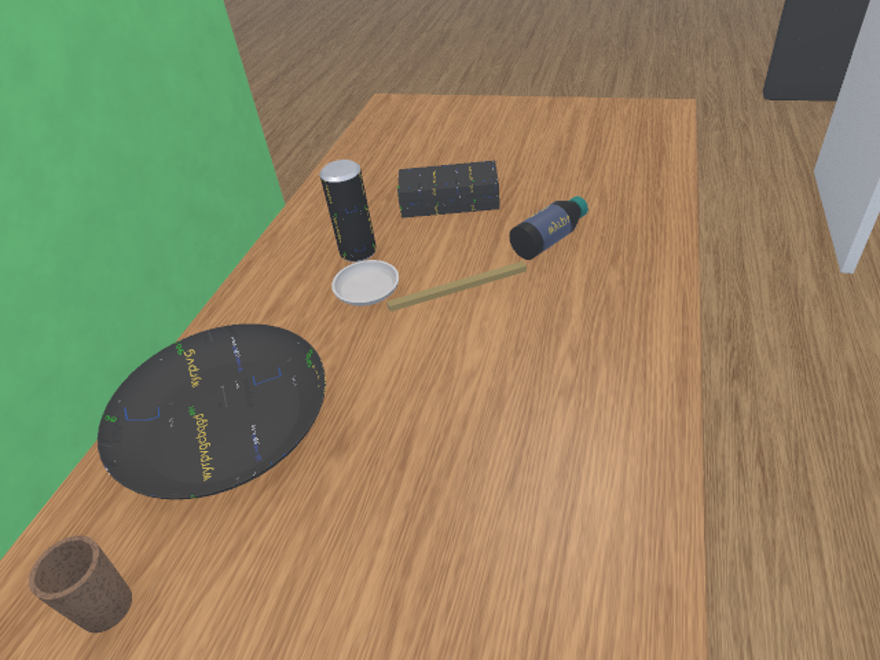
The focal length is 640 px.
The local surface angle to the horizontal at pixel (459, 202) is 90 deg.
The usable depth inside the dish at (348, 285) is 0.01 m.
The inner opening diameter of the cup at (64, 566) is 0.04 m.
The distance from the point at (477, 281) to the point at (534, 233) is 0.10 m.
